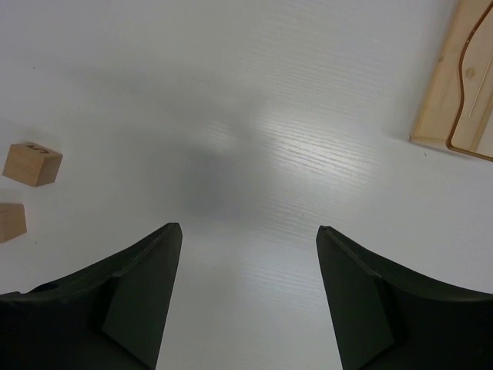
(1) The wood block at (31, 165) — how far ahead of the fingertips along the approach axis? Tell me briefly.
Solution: The gripper's remaining advance to be level with the wood block at (31, 165) is 11 cm.
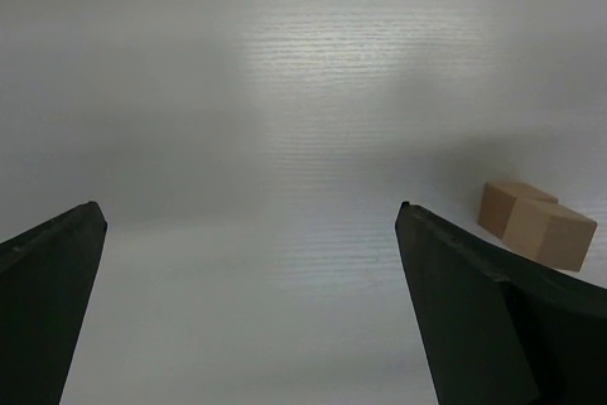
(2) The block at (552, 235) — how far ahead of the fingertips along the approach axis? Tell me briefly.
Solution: The gripper's remaining advance to be level with the block at (552, 235) is 5 cm.
